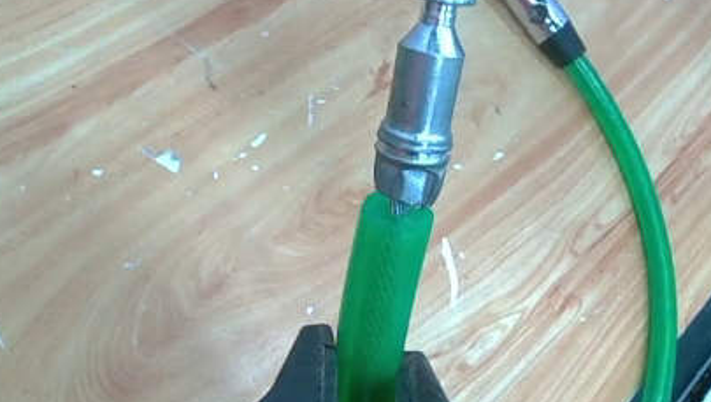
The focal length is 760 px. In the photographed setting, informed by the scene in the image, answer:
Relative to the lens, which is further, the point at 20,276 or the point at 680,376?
the point at 680,376

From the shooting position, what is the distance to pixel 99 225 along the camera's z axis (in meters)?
0.30

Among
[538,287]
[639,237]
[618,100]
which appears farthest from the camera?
[618,100]

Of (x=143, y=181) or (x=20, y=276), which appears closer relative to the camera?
(x=20, y=276)

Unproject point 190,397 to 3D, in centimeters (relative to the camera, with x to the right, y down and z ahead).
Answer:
(-6.4, 7.6, 29.2)

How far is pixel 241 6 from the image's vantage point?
1.184 feet

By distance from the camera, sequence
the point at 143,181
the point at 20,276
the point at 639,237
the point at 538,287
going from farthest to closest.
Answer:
1. the point at 639,237
2. the point at 538,287
3. the point at 143,181
4. the point at 20,276

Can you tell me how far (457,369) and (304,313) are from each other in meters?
0.08

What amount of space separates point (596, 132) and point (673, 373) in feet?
0.45

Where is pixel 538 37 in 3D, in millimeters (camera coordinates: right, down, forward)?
(100, -89, 419)

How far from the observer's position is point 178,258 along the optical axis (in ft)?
1.01

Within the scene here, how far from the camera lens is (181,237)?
0.31 m

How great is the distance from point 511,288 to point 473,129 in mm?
84

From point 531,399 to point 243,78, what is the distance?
0.20 meters

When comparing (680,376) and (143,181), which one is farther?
(680,376)

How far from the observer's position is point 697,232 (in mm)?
427

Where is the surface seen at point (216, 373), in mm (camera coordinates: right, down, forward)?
(-55, 68, 299)

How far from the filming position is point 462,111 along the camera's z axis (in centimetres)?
39.0

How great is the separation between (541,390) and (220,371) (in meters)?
0.15

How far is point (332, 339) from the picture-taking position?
0.14m

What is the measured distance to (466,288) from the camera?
356mm

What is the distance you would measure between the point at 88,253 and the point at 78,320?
1.04 inches

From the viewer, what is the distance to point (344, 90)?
0.37 m
